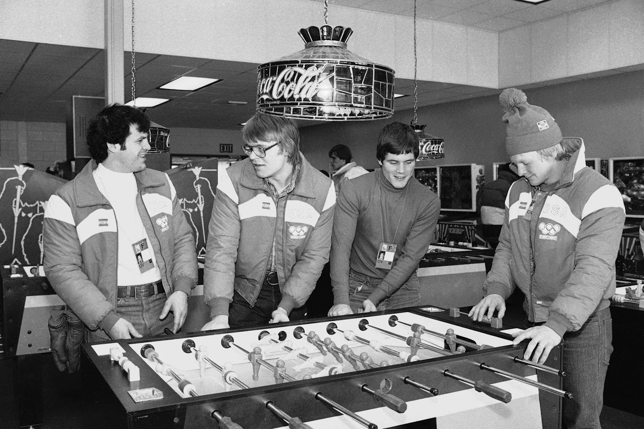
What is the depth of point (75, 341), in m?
2.68
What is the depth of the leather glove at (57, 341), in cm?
266.8
